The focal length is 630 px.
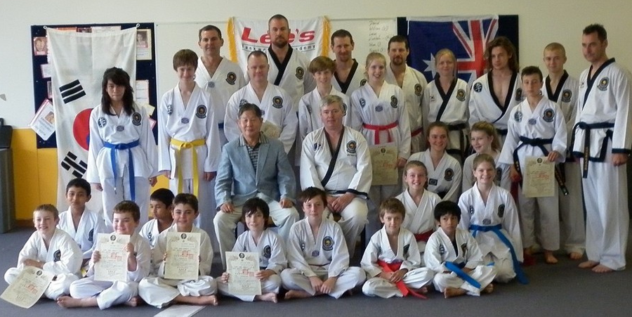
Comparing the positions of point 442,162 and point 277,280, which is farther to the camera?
point 442,162

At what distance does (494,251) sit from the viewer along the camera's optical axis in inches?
163

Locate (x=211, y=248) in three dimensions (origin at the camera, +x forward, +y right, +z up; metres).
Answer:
(3.96, -0.66, -0.57)

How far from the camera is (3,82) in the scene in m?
6.47

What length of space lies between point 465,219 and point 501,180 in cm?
65

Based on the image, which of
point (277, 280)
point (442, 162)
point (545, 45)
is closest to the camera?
point (277, 280)

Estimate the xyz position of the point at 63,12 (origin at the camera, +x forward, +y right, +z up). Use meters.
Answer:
(6.43, -2.57, 1.49)

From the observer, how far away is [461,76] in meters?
6.30

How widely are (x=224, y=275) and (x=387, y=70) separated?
230cm

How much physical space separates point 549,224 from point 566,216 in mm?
299

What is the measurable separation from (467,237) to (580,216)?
1.36 m

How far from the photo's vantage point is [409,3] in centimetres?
628

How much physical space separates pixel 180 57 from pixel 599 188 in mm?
3090

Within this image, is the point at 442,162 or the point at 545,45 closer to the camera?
the point at 442,162

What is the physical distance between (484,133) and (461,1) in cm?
215

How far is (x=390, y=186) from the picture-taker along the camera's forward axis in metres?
4.82

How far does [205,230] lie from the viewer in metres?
4.85

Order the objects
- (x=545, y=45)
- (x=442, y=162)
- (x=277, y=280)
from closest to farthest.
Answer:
(x=277, y=280)
(x=442, y=162)
(x=545, y=45)

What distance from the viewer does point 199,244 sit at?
3.80 metres

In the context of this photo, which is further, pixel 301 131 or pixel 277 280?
pixel 301 131

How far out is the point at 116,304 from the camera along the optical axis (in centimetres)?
372

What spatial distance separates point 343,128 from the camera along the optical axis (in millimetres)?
4534

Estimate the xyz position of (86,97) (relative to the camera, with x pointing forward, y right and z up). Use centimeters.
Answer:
(641, -233, 62)
